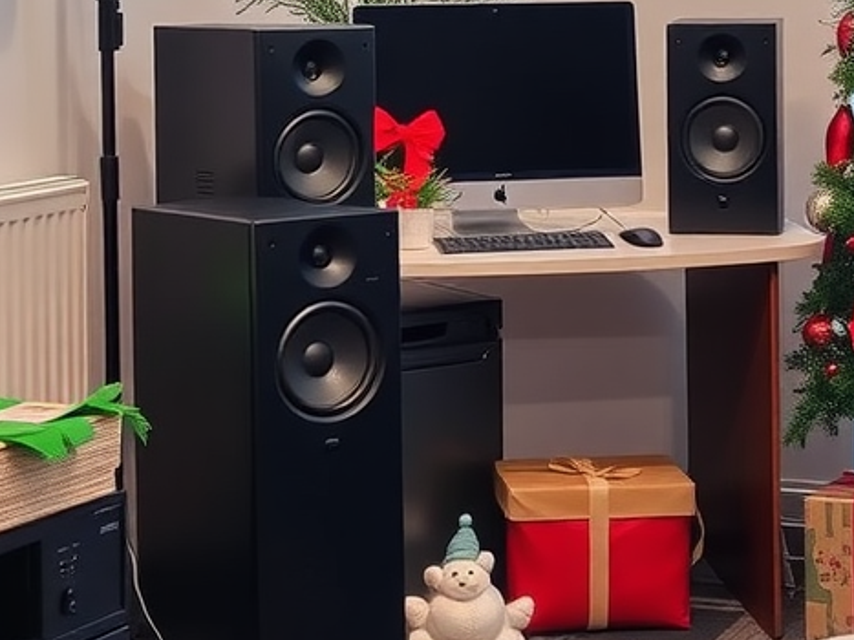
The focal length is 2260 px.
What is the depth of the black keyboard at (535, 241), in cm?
434.4
